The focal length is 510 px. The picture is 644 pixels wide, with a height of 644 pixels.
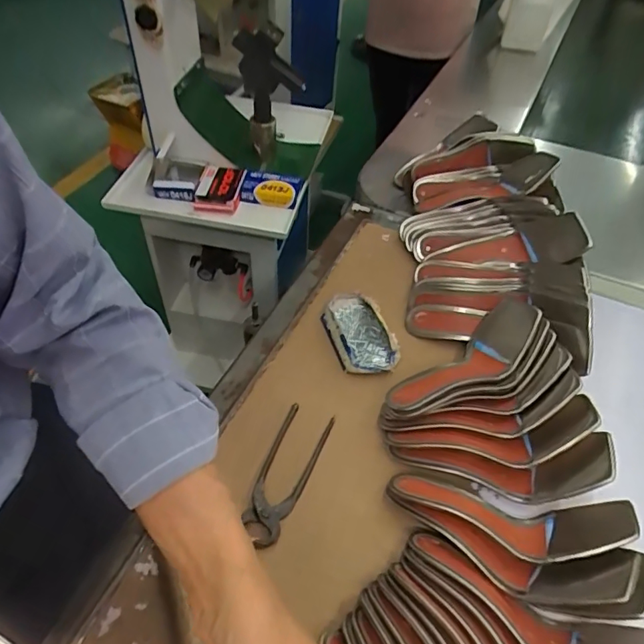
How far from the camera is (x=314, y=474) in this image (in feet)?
1.86

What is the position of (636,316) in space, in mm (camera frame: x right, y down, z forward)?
(456, -8, 737)

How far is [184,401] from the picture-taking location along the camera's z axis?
329mm

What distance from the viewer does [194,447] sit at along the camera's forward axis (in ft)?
1.04

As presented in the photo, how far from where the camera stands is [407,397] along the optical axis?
58.4 centimetres

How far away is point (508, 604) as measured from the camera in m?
0.46

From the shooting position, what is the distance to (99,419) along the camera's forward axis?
322 millimetres

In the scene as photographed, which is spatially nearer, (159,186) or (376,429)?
(376,429)

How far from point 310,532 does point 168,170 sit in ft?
2.66

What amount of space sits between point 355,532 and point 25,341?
373 millimetres

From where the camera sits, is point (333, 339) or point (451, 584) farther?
point (333, 339)

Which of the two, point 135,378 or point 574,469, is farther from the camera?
point 574,469

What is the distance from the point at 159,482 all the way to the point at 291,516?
26.1 cm

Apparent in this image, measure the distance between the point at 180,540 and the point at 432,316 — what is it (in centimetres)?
47.6

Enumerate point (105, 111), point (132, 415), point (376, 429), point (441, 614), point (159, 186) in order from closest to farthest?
point (132, 415)
point (441, 614)
point (376, 429)
point (159, 186)
point (105, 111)

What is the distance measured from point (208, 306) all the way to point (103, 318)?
1026mm

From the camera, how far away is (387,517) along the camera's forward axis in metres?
0.54

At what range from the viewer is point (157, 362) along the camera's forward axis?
0.33 m

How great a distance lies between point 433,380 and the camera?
0.59 metres

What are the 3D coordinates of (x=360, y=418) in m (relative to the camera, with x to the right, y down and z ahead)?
(0.046, 0.116, 0.611)

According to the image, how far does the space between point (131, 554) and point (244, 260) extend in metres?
0.79

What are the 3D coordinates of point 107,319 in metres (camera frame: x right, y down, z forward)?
(-0.137, -0.001, 0.325)

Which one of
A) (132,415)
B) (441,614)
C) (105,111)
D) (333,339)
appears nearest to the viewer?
(132,415)
